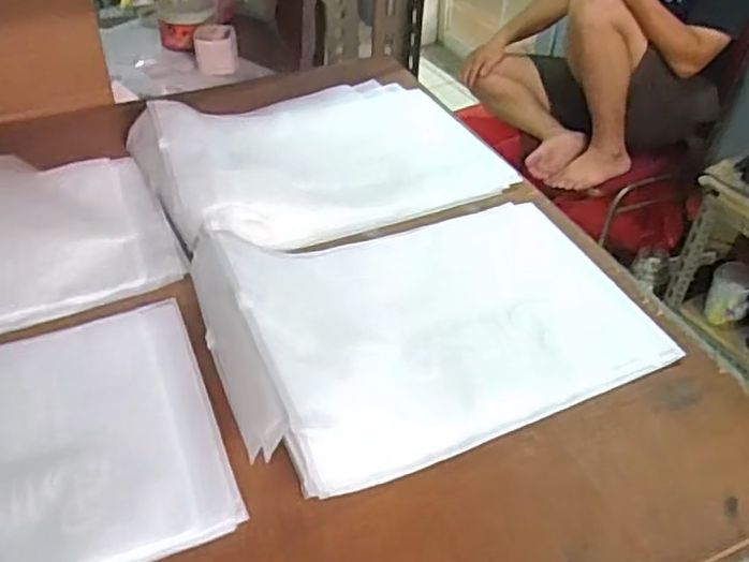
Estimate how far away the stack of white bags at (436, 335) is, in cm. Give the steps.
Edges: (243, 443), (637, 303)
Physical size ≈ 26.4 cm
Size in pixels = sqrt((637 - 243)^2 + (443 - 303)^2) = 418 px
Focal length ≈ 750 px
Distance = focal length * physical size / size in pixels = 750 * 26.4 / 418 = 47.4 cm
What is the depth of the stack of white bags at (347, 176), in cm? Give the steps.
Edges: (149, 184), (494, 151)
Physical size ≈ 29.3 cm
Size in pixels = sqrt((494 - 149)^2 + (184 - 151)^2) = 347 px
Distance = focal length * physical size / size in pixels = 750 * 29.3 / 347 = 63.3 cm
